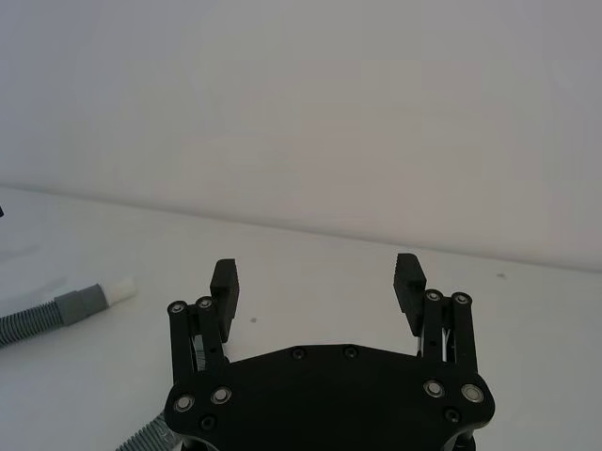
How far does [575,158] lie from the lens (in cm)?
36.3

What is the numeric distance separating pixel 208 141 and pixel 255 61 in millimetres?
118

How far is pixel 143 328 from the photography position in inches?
13.38

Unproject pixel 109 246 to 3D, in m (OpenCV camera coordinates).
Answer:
(-0.236, 0.026, 0.449)

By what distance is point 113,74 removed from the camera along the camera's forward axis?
1.446 ft

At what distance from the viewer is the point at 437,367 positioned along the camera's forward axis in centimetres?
11.2

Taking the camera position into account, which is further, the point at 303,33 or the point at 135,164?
the point at 135,164

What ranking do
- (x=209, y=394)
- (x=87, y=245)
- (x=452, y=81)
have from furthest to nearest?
1. (x=87, y=245)
2. (x=452, y=81)
3. (x=209, y=394)

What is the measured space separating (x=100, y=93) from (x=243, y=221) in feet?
0.787

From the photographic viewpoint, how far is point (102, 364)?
0.307 metres

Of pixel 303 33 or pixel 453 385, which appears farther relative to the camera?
pixel 303 33

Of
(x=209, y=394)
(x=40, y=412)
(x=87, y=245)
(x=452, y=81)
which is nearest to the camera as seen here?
(x=209, y=394)

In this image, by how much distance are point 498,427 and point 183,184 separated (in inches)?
17.24

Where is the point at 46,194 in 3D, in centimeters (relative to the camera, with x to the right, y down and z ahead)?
(-38.7, -4.7, 55.3)

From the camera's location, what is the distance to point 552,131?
0.356m

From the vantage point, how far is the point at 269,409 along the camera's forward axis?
3.95 inches

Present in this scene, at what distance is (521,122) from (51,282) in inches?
20.24

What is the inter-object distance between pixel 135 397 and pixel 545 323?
0.367 metres

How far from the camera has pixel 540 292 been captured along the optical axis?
38.6cm

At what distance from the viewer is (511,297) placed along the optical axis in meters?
0.381

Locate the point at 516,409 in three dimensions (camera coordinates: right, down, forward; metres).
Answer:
(0.159, 0.137, 0.271)

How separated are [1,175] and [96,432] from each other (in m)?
0.499

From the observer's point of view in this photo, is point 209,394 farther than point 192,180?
No
